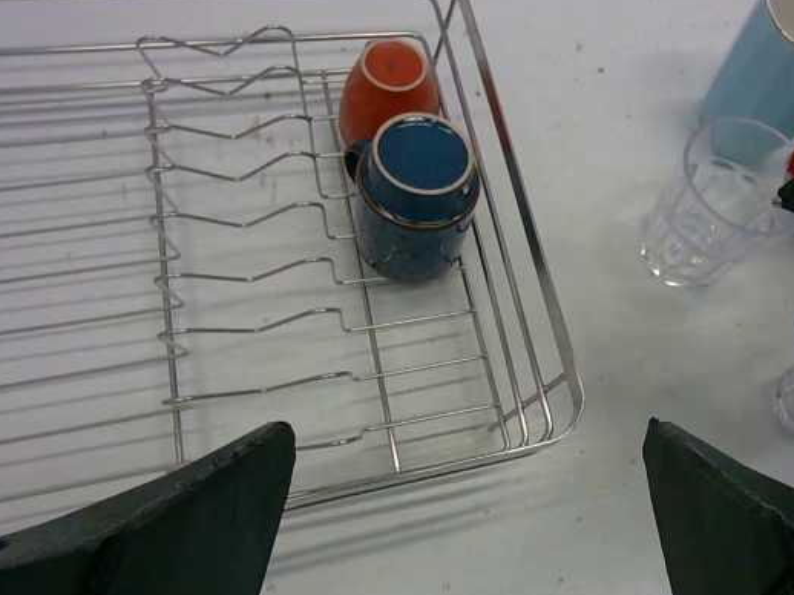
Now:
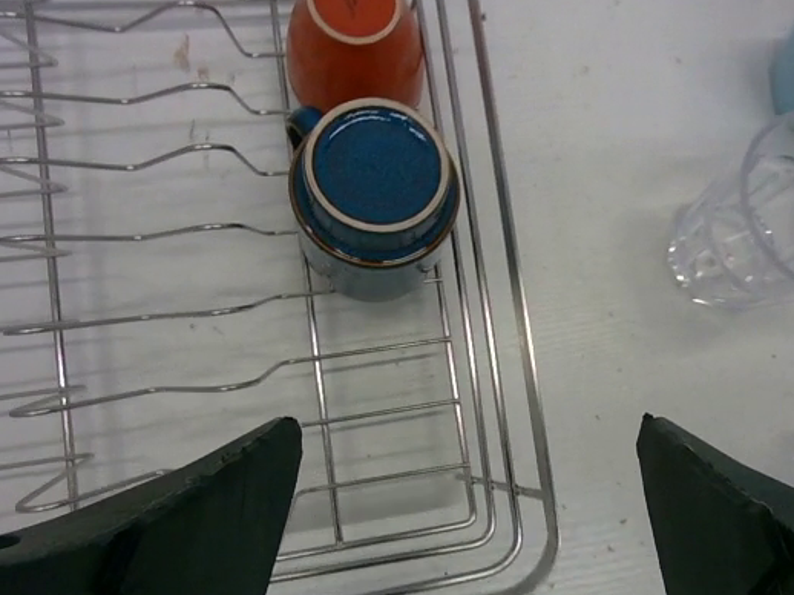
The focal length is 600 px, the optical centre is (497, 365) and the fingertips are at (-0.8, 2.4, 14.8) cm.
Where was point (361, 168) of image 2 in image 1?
[412, 156]
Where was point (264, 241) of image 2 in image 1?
[327, 253]
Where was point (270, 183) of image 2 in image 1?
[328, 210]
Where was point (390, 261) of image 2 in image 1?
[434, 222]
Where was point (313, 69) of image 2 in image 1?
[363, 114]
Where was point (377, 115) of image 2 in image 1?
[419, 122]
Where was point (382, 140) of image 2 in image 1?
[424, 138]
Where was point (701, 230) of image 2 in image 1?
[663, 222]
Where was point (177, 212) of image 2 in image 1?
[256, 242]
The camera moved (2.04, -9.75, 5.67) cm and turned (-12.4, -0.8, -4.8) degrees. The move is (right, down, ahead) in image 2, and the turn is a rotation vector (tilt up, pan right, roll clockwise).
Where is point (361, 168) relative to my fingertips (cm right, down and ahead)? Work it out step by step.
Same point in image 1: (412, 156)
Lens distortion: small
Corrected for the turn = (412, 156) rotated by (12.4, 0.8, 4.8) degrees = (437, -11)
Shift in y = -11 - 168 = -179 px
Pixels from centre = -11 - 365 = -376 px
Depth = (focal length * move down - pixels from centre * move ahead) / shift = (600 * (-9.75) - (-376) * 5.67) / (-179) = (-5850 - (-2131.92)) / (-179) = -3718.08 / (-179) = 20.8 cm
Right of the camera = (x - centre x) * depth / focal length = (361 - 497) * 20.8 / 600 = -4.7 cm
Down from the camera = (y - centre y) * depth / focal length = (168 - 365) * 20.8 / 600 = -6.8 cm
Offset = (right, down, depth) - fingertips = (-4.7, -6.8, 20.8) - (-0.8, 2.4, 14.8) = (-3.9, -9.2, 6.0) cm
Between the fingers? no
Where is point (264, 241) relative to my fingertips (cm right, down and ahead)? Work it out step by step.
Same point in image 1: (327, 253)
Lens distortion: small
Corrected for the turn = (327, 253) rotated by (12.4, 0.8, 4.8) degrees = (341, 97)
Shift in y = 97 - 241 = -144 px
Pixels from centre = 97 - 365 = -268 px
Depth = (focal length * move down - pixels from centre * move ahead) / shift = (600 * (-9.75) - (-268) * 5.67) / (-144) = (-5850 - (-1519.56)) / (-144) = -4330.44 / (-144) = 30.1 cm
Right of the camera = (x - centre x) * depth / focal length = (264 - 497) * 30.1 / 600 = -11.7 cm
Down from the camera = (y - centre y) * depth / focal length = (241 - 365) * 30.1 / 600 = -6.2 cm
Offset = (right, down, depth) - fingertips = (-11.7, -6.2, 30.1) - (-0.8, 2.4, 14.8) = (-10.9, -8.6, 15.3) cm
Between the fingers? no
